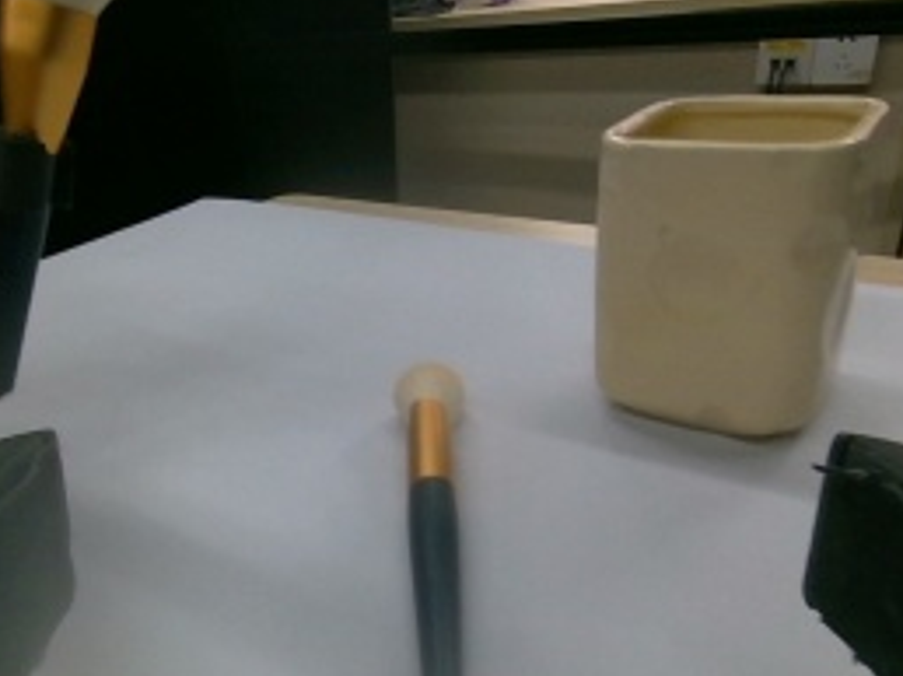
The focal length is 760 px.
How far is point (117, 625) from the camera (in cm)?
24.0
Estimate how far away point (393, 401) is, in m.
0.32
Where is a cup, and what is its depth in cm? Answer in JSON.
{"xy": [729, 257], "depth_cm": 25.0}
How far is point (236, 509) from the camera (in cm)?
28.4
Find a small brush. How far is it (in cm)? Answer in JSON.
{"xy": [432, 513], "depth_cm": 24.5}
